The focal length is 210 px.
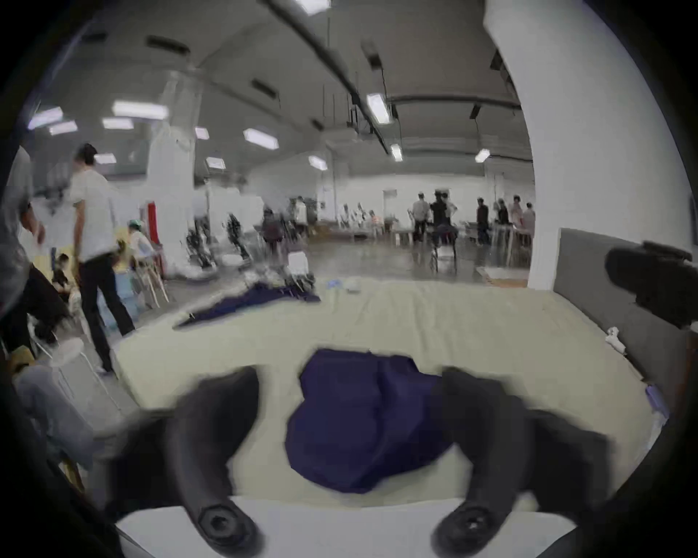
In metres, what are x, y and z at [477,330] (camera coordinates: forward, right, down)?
(0.587, 0.423, 0.166)

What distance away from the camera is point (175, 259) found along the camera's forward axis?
3.005 metres

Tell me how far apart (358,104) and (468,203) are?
5079 millimetres

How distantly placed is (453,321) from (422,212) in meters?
5.850

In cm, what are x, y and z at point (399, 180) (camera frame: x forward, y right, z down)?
(704.3, 189.2, -376.0)

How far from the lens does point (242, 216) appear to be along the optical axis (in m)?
4.723

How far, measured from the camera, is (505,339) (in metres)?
0.510

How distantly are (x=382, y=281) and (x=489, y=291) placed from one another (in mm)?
584

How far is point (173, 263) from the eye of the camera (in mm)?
2991

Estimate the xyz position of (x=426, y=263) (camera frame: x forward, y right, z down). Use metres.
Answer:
(3.793, 1.479, -0.309)

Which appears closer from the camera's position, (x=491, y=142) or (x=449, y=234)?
(x=449, y=234)

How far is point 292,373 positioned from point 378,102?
487.8 centimetres

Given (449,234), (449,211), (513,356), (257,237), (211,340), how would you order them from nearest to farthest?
1. (513,356)
2. (211,340)
3. (449,234)
4. (257,237)
5. (449,211)

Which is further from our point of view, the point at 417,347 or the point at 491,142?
the point at 491,142

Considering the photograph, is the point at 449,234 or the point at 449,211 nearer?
the point at 449,234

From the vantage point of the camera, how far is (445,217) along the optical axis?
18.663ft

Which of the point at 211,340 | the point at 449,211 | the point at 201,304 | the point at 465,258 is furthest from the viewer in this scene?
the point at 449,211

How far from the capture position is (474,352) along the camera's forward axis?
482mm

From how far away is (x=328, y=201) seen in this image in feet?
26.286

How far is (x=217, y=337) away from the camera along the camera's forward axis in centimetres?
59.8

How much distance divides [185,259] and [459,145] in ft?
30.240

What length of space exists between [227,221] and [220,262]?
0.862 meters

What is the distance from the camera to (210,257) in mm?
3086
